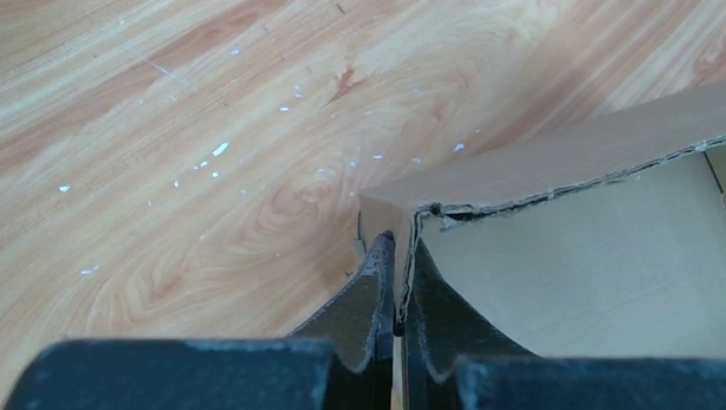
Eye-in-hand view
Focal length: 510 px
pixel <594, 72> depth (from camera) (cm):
30.8
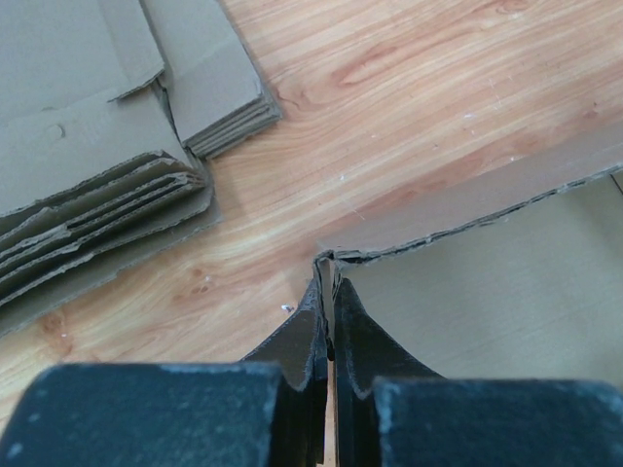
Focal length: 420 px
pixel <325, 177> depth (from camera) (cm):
27.1
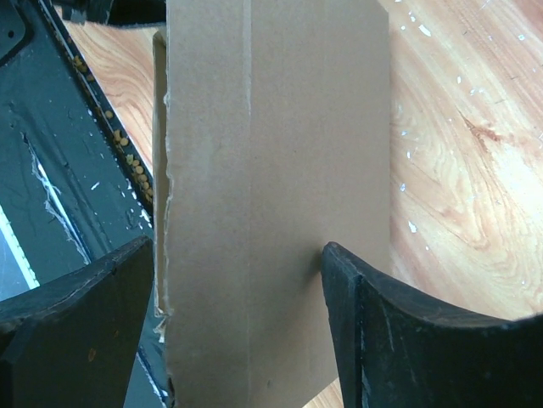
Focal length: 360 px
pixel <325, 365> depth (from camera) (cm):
15.6
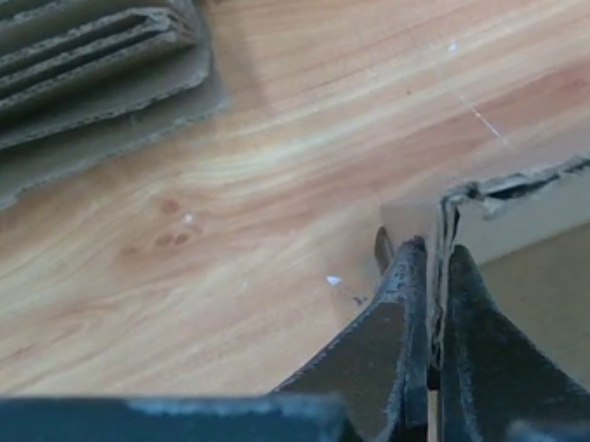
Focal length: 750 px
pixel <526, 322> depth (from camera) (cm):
23.2
